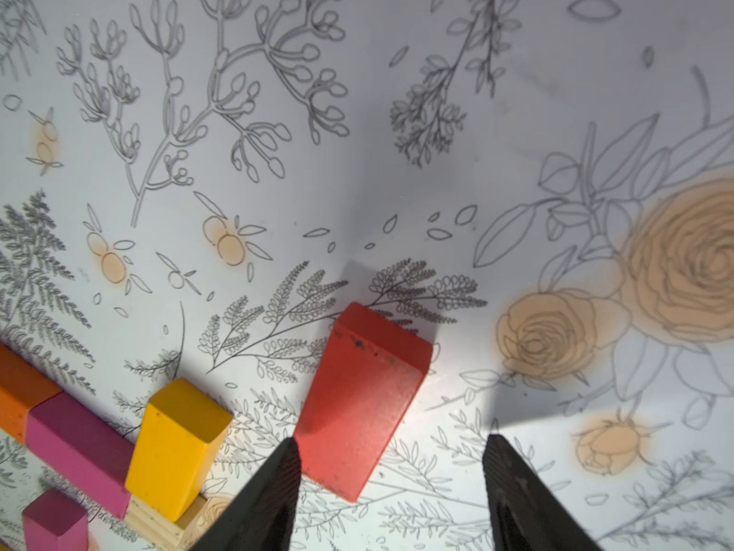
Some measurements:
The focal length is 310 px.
Depth reading at the loose red block at pixel column 364, row 396? Give it in centimeters.

9.2 cm

How far off is the amber block at pixel column 175, row 443 from whoever took this picture? Give it in centimeters.

12.7 cm

Which of the spot at pixel column 502, row 501 or the spot at pixel column 252, row 235 is the shorter distance from the camera?

The spot at pixel column 502, row 501

So how far away from us is the spot at pixel column 314, row 195 in this picture? Give it in centimeters.

9.5 cm

What depth would a depth sensor at the camera report for the spot at pixel column 391, row 58? Give it in centimeters.

7.8 cm

